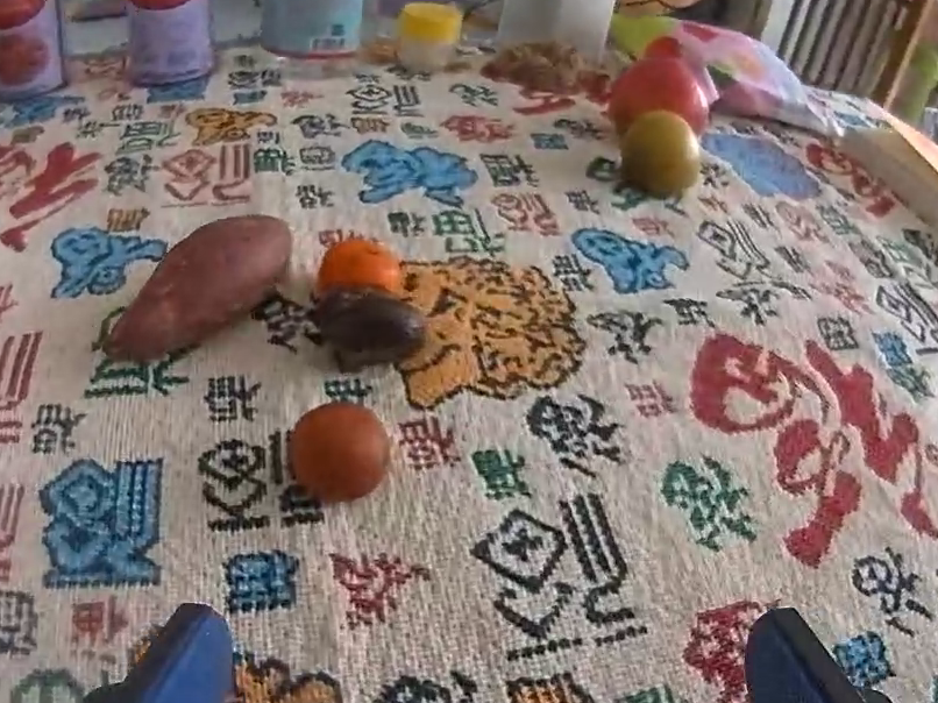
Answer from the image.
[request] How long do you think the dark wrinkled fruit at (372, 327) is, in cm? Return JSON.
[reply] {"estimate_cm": 4}
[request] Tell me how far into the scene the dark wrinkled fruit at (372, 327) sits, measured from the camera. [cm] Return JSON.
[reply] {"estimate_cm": 25}
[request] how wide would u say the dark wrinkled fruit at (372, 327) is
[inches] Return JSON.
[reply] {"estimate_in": 1}
